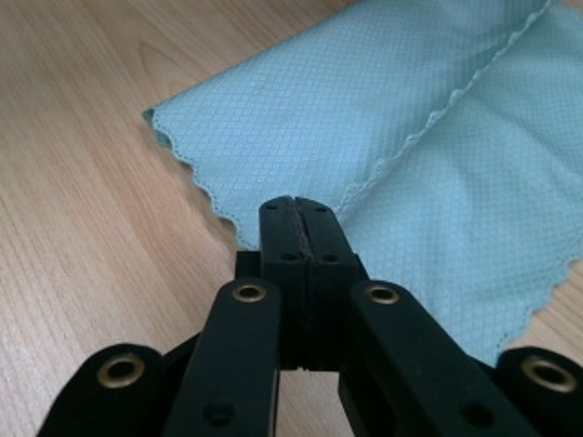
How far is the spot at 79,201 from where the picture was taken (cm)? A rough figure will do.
That's 13 centimetres.

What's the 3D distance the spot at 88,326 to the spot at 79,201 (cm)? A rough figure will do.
Close to 4 centimetres.

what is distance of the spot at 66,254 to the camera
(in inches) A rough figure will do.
Roughly 5 inches from the viewpoint.

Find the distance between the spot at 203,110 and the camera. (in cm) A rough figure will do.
Depth: 14 centimetres.

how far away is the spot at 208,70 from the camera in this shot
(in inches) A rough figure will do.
The camera is 7 inches from the spot at 208,70.

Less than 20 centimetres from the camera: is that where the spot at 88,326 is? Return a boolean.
true

